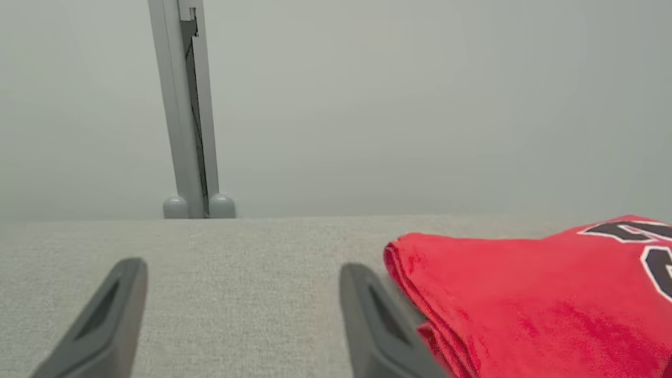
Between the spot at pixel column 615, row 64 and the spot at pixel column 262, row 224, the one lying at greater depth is the spot at pixel column 615, row 64.
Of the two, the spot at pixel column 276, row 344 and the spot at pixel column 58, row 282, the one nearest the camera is the spot at pixel column 276, row 344.
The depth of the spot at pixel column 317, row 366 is 0.266m.
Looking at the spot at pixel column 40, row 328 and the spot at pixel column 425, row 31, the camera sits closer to the spot at pixel column 40, row 328.
